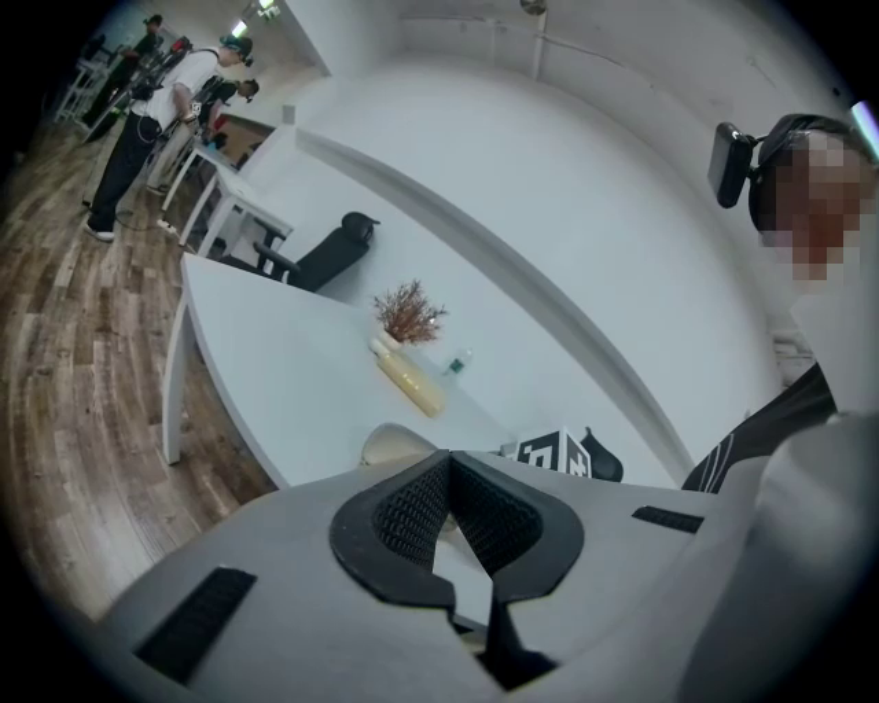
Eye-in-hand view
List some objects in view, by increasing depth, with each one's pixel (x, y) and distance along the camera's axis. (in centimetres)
- white table: [295, 372]; 30.8 cm
- pale yellow bottle: [401, 370]; 58.6 cm
- dried reddish plant: [405, 313]; 60.4 cm
- black office chair: [348, 243]; 109.0 cm
- clear plastic bottle: [463, 359]; 109.3 cm

